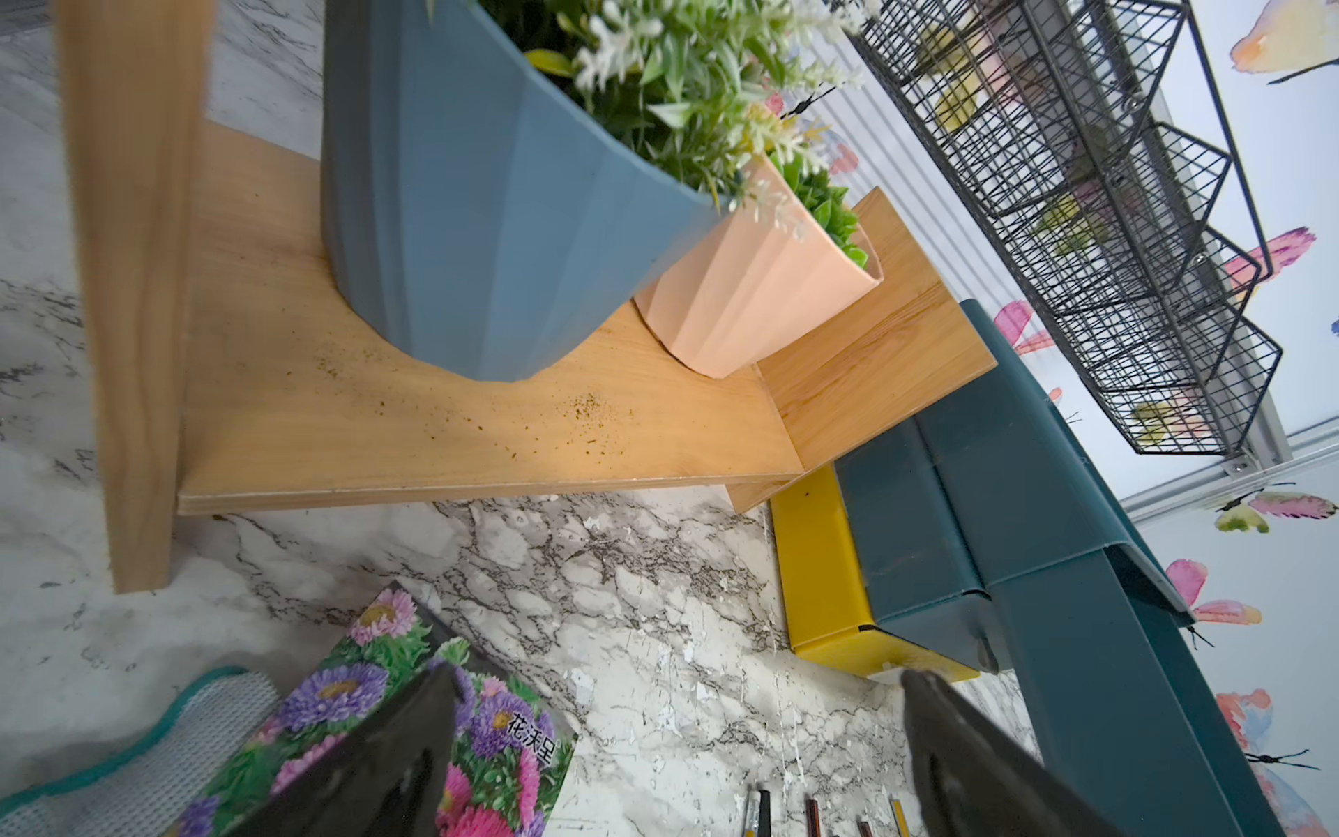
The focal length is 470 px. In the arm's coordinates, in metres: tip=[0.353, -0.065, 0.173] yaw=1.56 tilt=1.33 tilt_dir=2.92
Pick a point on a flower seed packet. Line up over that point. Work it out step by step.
Flower seed packet: pixel (513, 742)
Going straight down, the gripper lands at: (406, 804)
Offset right in the picture ≈ 0.032 m
Offset up in the picture ≈ 0.021 m
Picture right, in the arm's axes = (cos(yaw), sin(yaw)) = (cos(1.56), sin(1.56)) = (0.011, 1.000)
Picture up, in the arm's axes = (-sin(yaw), cos(yaw)) = (-1.000, 0.011)
Move = offset right × picture right + offset up × picture up = 0.032 × (0.011, 1.000) + 0.021 × (-1.000, 0.011) = (-0.021, 0.032) m
Target = tip + move = (0.353, -0.065) + (-0.021, 0.032) = (0.332, -0.033) m
Length of the move = √((-0.021)² + 0.032²) = 0.038 m
Lined up to begin with (within 0.02 m)? 0.038 ≥ 0.02, so no
